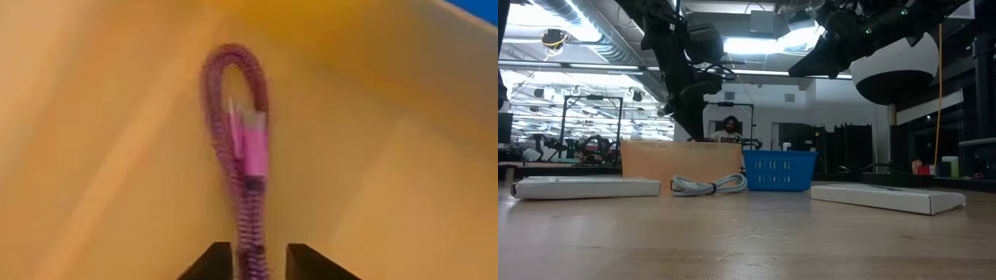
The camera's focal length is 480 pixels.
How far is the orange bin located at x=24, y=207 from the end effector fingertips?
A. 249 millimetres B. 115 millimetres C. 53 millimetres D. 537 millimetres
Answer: B
